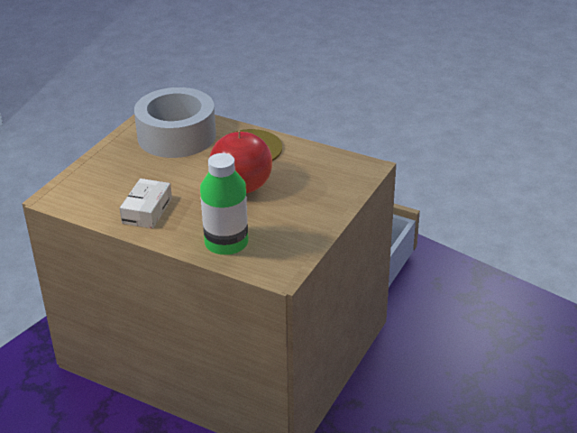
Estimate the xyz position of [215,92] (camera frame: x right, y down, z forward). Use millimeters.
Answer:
(-291, -497, 3911)

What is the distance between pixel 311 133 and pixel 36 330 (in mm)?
2263

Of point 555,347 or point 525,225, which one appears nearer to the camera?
point 555,347

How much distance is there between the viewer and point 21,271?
302.9 centimetres

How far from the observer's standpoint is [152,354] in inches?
51.07

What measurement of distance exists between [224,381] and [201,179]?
0.876ft

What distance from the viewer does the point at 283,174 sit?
4.278 ft

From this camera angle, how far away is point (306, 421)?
127.9 cm

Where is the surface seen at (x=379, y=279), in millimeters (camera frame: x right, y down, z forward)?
(130, 90, 1399)

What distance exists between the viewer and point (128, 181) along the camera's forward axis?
4.249 ft

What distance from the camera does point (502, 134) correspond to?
362.9 centimetres

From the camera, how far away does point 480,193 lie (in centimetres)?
333.1

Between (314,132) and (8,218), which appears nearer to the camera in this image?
(8,218)

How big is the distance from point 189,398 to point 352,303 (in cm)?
25.3

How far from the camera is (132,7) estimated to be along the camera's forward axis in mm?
4559

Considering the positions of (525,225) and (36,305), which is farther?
(525,225)

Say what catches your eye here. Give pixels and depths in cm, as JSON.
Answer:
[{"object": "bottle", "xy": [224, 207], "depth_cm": 112.6}]

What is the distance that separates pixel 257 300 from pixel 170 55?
10.397 ft
